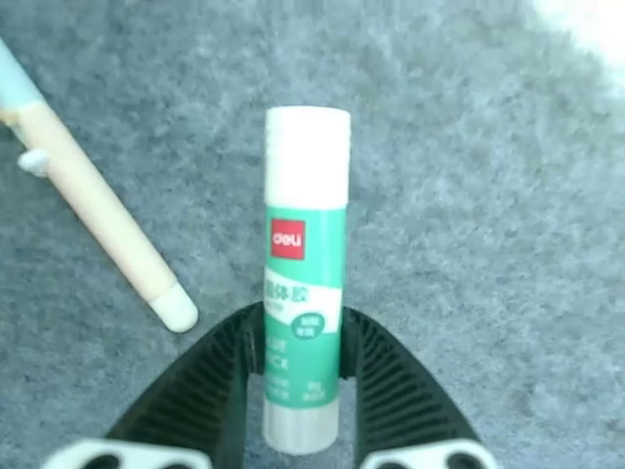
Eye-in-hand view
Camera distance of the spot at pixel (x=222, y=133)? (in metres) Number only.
0.135
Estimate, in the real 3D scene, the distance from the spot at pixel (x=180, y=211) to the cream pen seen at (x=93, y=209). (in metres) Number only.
0.025
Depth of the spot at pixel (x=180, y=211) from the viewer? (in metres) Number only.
0.143
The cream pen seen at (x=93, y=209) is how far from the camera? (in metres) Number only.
0.127
